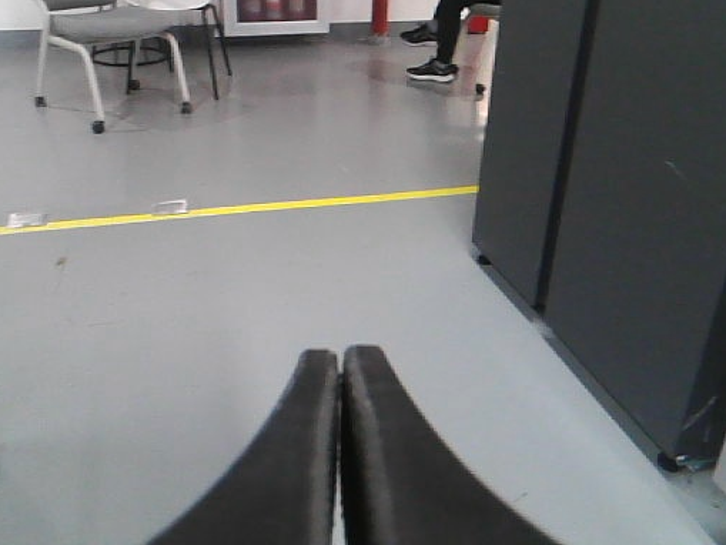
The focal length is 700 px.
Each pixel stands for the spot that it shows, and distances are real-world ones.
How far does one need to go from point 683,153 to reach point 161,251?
1358 mm

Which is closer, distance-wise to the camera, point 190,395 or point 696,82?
point 696,82

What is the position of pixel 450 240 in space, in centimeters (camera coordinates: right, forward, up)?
(25.3, 207.0, 9.5)

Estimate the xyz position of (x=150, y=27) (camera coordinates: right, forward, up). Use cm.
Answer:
(-90.1, 288.7, 103.6)

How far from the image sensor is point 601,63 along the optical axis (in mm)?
1330

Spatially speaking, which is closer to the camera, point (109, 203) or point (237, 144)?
point (109, 203)

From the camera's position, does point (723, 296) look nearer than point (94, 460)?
Yes

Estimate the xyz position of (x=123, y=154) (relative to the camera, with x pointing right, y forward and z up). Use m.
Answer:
(-0.899, 2.583, 0.440)

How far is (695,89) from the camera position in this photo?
1112 mm

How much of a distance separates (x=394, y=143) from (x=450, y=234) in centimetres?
80.2

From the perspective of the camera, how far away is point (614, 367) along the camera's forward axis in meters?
1.44

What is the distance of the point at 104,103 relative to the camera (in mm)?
3097

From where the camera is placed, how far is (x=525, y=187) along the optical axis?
167.0cm

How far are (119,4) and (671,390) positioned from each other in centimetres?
285.5

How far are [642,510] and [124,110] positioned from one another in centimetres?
258.5

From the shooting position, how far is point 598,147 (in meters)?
1.38

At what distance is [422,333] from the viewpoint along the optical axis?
5.486 feet

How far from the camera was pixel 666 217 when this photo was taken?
1221 mm

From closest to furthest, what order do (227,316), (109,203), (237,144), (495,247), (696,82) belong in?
1. (696,82)
2. (227,316)
3. (495,247)
4. (109,203)
5. (237,144)

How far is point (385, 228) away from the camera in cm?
212.0

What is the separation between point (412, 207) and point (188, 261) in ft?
2.44

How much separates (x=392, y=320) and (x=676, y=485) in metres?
0.68

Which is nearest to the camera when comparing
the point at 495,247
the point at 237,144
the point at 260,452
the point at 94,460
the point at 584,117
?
the point at 260,452
